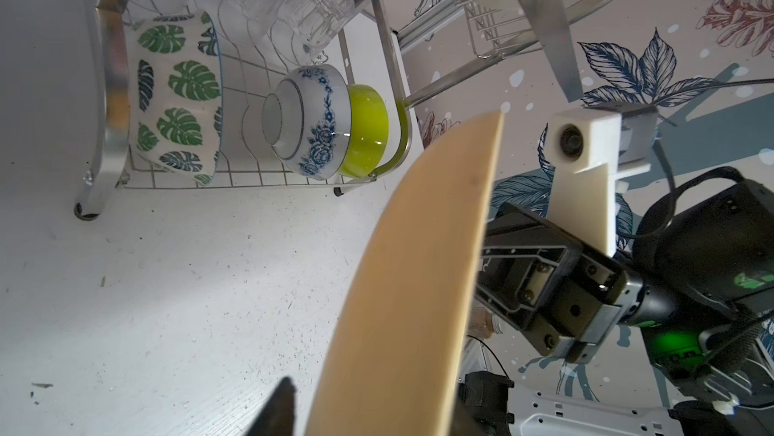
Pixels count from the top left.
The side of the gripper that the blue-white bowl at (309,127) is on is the left.
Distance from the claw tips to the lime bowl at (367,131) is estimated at 0.286 meters.
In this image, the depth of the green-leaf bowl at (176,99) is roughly 0.185 meters.
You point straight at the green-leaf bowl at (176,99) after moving 0.111 meters to the left and 0.065 meters up.
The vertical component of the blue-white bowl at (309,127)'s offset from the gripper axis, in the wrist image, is 0.030 meters up.
